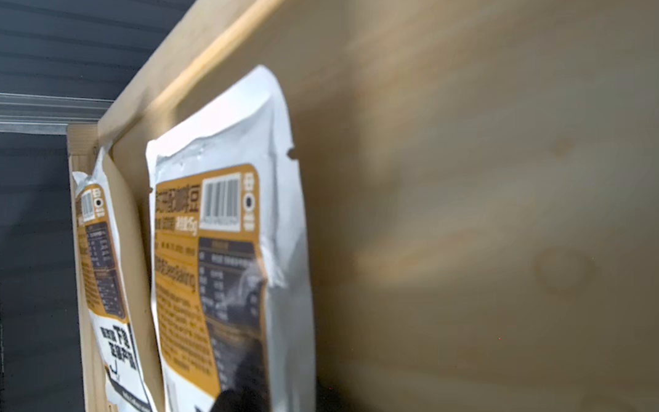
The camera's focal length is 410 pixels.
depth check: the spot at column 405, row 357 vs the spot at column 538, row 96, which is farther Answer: the spot at column 405, row 357
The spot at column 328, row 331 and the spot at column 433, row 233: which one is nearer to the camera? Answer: the spot at column 433, row 233
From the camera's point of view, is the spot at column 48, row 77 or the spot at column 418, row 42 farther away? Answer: the spot at column 48, row 77
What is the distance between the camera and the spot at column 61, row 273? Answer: 62.0 centimeters
